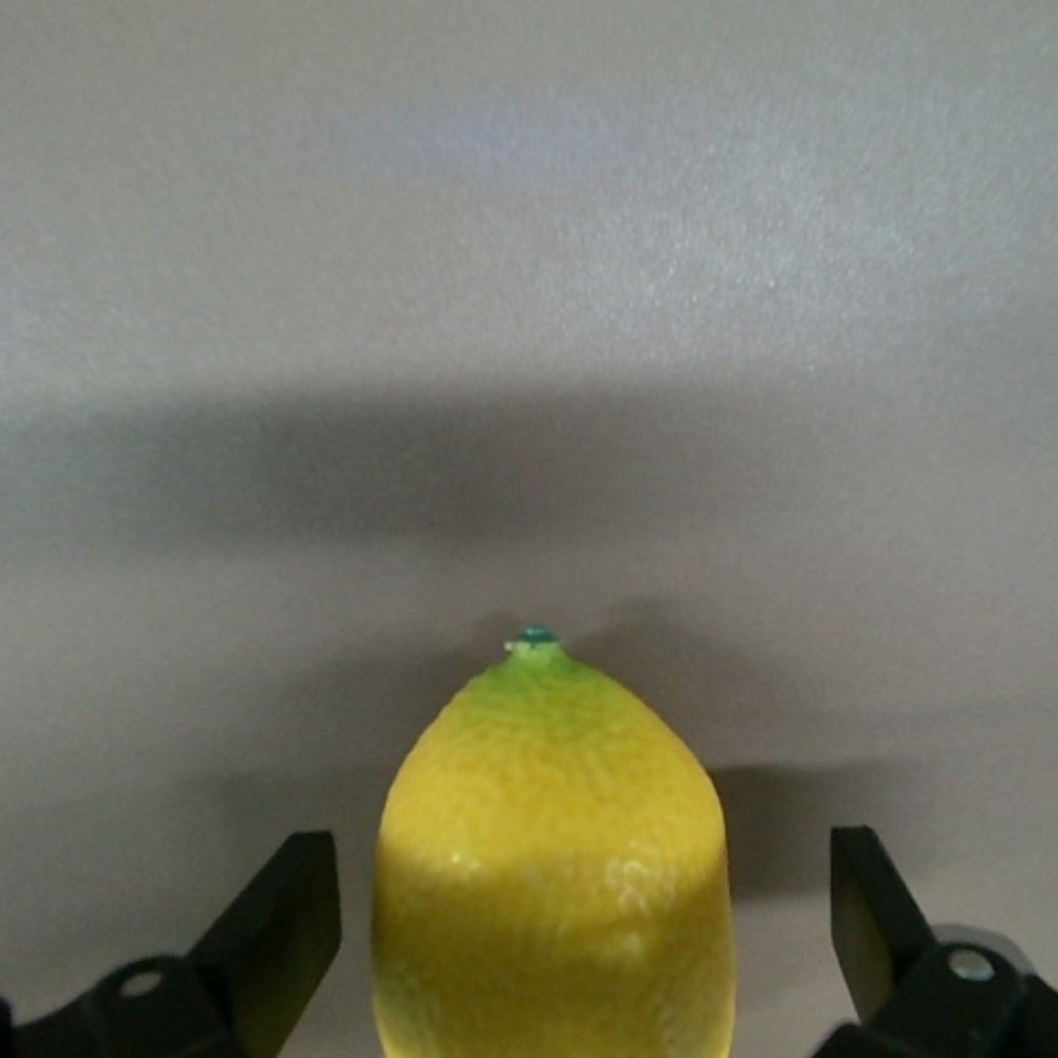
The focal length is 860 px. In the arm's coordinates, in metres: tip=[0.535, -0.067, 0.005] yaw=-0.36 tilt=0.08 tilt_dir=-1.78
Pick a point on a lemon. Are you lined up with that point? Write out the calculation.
Lemon: pixel (554, 860)
Spot straight below the gripper: (586, 842)
Error right in the picture ~ -0.002 m
Error up in the picture ~ 0.022 m, ignoring height (the point only appears below the landing spot because of the viewpoint)
Picture right, in the arm's axes = (cos(yaw), sin(yaw)) = (cos(-0.36), sin(-0.36)) = (0.936, -0.352)
Picture up, in the arm's axes = (-sin(yaw), cos(yaw)) = (0.352, 0.936)
Move = error right * picture right + error up * picture up = -0.002 * (0.936, -0.352) + 0.022 * (0.352, 0.936) = (0.006, 0.021) m
Target = tip + move = (0.535, -0.067) + (0.006, 0.021) = (0.541, -0.046) m
Distance to move = sqrt(0.006**2 + 0.021**2) = 0.022 m
Lined up (within 0.02 m)? 0.022 >= 0.02, so no
